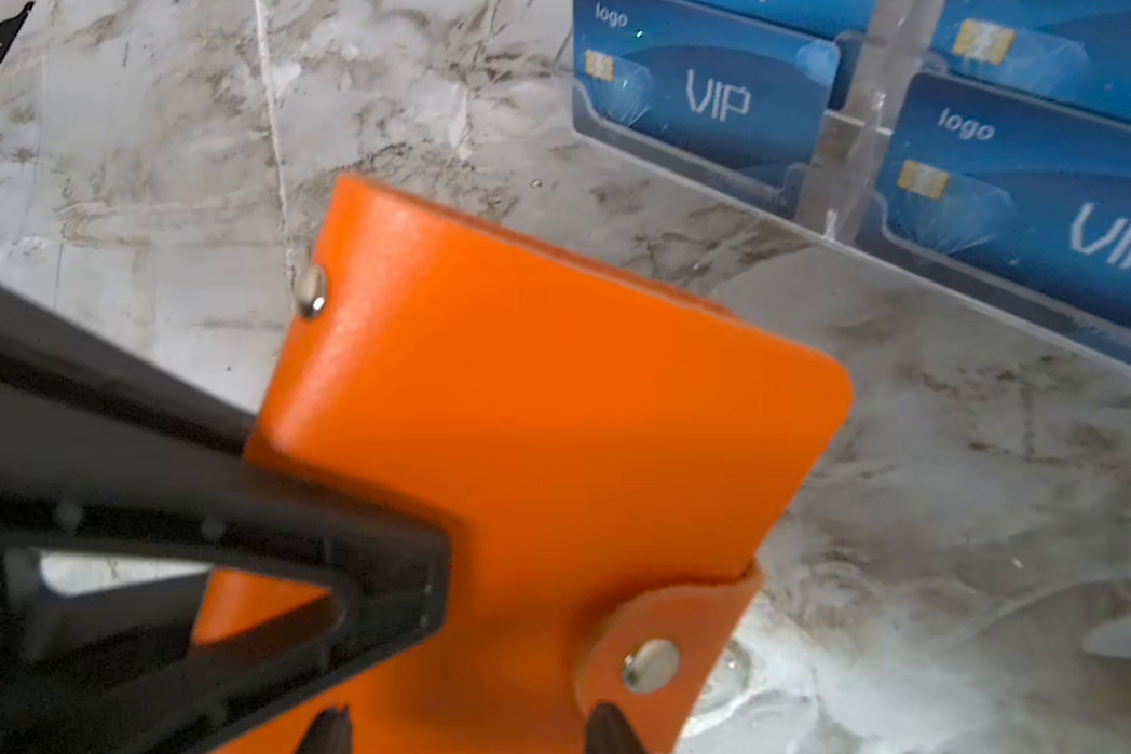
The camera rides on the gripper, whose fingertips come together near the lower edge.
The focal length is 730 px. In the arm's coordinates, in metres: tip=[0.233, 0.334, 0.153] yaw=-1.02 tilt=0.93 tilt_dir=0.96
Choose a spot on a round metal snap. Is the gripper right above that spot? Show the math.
Round metal snap: at (648, 666)
Spot straight below the gripper: (524, 728)
Offset right in the image ≈ 0.018 m
Offset up in the image ≈ 0.009 m
Image right, in the arm's axes = (cos(yaw), sin(yaw)) = (cos(-1.02), sin(-1.02)) = (0.523, -0.852)
Image up, in the arm's axes = (-sin(yaw), cos(yaw)) = (0.852, 0.523)
Move = offset right · image right + offset up · image up = 0.018 · (0.523, -0.852) + 0.009 · (0.852, 0.523) = (0.017, -0.011) m
New position = tip + move = (0.233, 0.334) + (0.017, -0.011) = (0.250, 0.323) m
Length of the move = √(0.017² + (-0.011)²) = 0.02025 m
Lined up (within 0.02 m)? 0.02025 ≥ 0.02, so no
